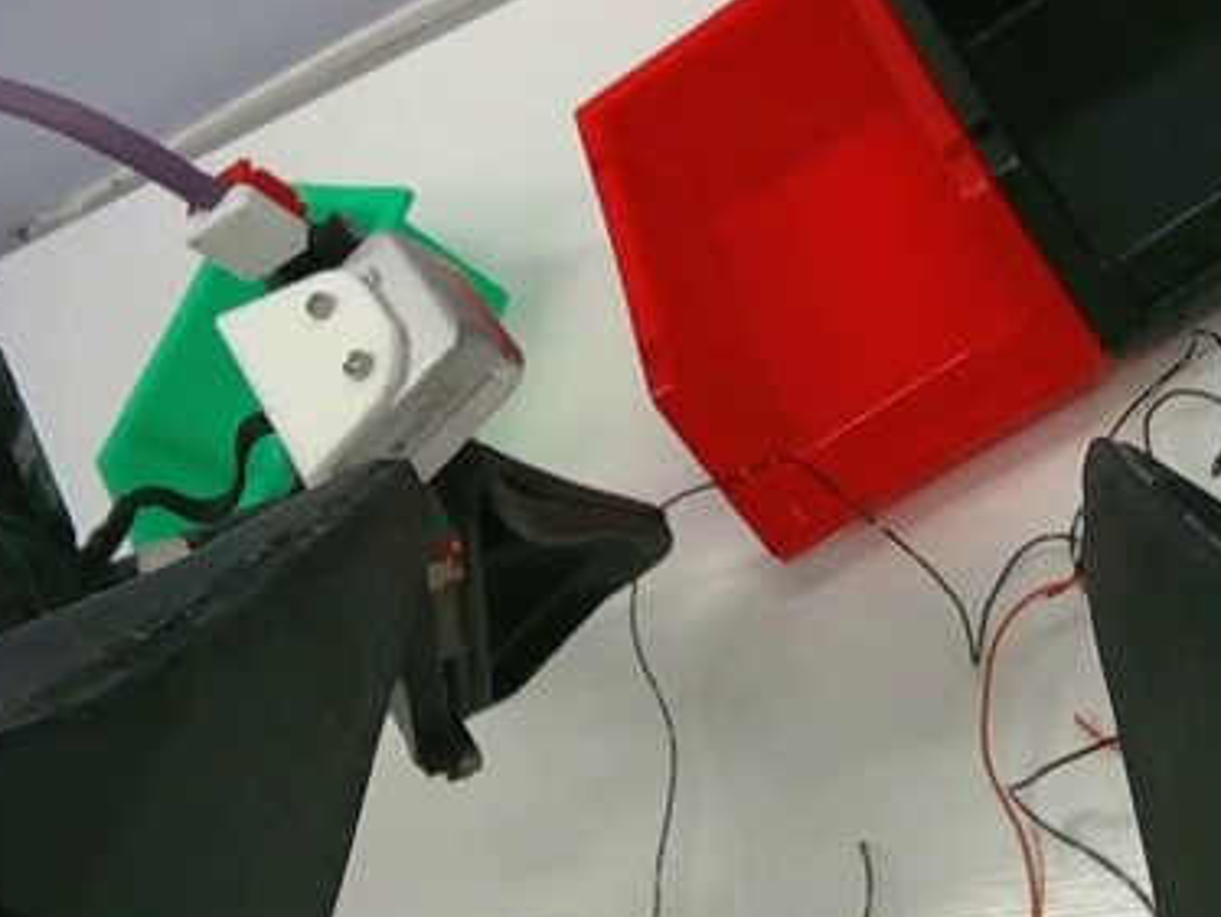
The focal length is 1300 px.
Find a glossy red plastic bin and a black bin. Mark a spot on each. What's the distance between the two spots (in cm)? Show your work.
Glossy red plastic bin: at (847, 308), depth ~ 46.8 cm
Black bin: at (1189, 53), depth ~ 44.1 cm
Offset across the image ~ 14.5 cm
Depth offset = 46.8 - 44.1 = 2.7 cm
Distance = sqrt(offset across the image**2 + depth offset**2) = sqrt(14.5**2 + 2.7**2) = 14.7 cm
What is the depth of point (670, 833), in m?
0.41
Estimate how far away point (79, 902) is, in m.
0.08
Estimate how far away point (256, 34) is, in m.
0.77
